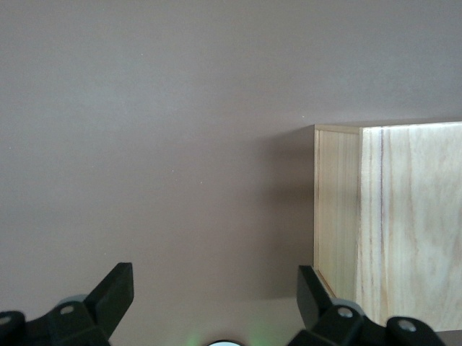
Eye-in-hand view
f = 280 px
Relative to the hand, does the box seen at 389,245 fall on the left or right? Right
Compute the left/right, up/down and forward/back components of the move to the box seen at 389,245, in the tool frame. Right: 24.9 cm, down: 6.7 cm and forward: 25.7 cm
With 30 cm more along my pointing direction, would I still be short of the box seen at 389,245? No
